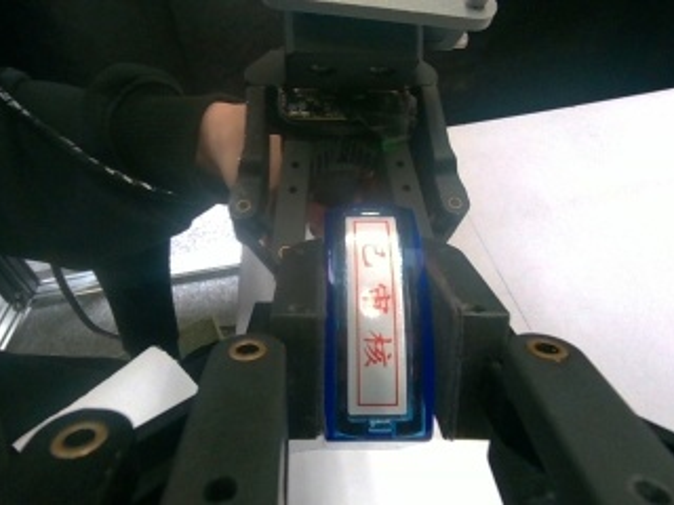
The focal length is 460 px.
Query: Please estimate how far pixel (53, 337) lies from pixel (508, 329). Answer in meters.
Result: 1.573 metres
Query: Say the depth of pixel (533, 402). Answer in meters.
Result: 0.061 metres
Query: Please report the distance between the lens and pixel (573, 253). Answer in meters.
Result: 0.350 metres
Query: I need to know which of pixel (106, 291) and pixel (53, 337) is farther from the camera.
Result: Pixel (53, 337)
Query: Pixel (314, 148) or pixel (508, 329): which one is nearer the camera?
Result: Pixel (508, 329)
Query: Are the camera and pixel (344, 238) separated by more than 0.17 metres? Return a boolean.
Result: False
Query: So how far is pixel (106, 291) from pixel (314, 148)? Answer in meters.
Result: 0.379 metres
